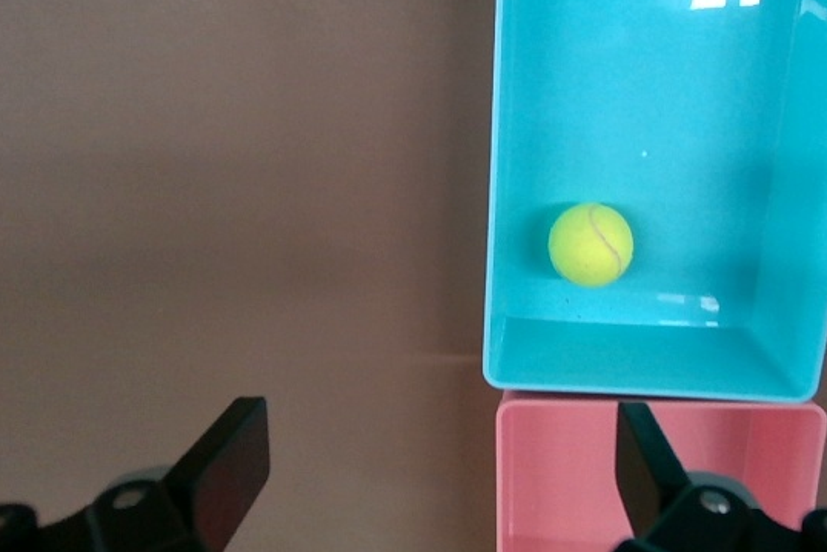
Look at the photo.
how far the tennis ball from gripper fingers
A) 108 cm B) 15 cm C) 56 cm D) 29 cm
D

